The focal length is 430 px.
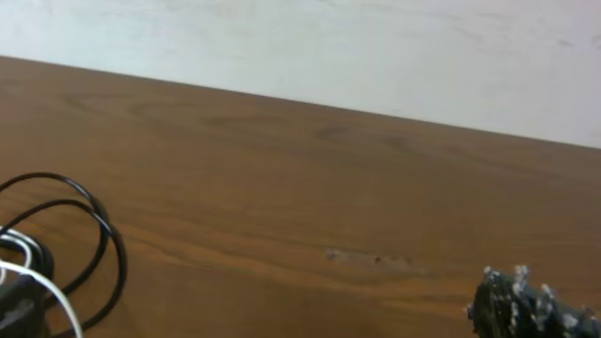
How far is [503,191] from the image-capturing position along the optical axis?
48.5 centimetres

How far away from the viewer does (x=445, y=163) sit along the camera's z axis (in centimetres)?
52.0

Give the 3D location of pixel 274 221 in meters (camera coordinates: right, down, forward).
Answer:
(-0.024, 0.046, 0.379)

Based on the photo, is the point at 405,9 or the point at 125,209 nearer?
the point at 125,209

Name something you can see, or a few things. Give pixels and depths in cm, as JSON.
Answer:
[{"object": "pale wall", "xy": [268, 8], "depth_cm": 54.5}]

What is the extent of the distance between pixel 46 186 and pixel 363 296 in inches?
11.50

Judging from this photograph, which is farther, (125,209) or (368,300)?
(125,209)

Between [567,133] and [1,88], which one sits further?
[567,133]

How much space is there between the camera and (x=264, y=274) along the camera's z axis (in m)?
0.33

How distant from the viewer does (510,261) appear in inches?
15.25

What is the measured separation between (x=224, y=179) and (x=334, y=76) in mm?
250

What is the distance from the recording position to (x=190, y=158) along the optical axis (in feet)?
1.45

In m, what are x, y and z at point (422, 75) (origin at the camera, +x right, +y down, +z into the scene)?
(0.160, -0.125, 0.588)

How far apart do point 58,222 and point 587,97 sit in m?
0.64

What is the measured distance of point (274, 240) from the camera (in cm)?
35.9

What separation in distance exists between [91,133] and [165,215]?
167 mm

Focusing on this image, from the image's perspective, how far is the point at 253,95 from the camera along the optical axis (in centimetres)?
60.4

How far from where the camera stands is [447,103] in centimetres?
60.6
